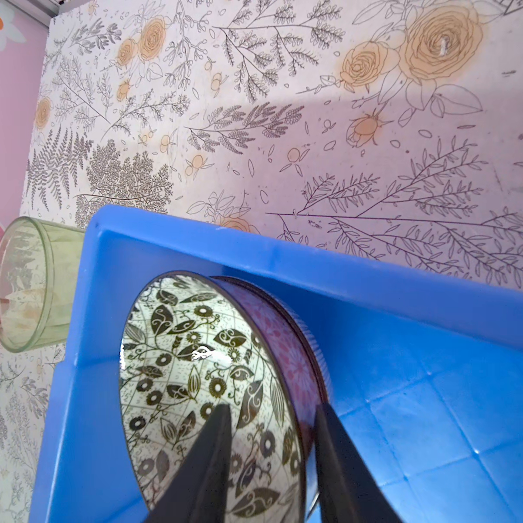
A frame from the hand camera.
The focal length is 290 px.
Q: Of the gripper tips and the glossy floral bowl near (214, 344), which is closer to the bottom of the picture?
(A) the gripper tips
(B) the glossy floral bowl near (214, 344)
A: A
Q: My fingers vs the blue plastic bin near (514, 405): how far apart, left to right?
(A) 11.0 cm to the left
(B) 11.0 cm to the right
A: B
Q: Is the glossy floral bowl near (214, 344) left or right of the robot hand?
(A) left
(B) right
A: A
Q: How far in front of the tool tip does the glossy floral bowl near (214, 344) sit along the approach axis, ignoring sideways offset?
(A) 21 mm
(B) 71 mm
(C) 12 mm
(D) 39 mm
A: B
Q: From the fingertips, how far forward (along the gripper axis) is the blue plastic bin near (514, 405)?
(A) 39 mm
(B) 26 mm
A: B
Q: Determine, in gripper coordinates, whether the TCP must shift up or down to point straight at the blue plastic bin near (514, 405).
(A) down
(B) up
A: A
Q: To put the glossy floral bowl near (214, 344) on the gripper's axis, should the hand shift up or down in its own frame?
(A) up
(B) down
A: B
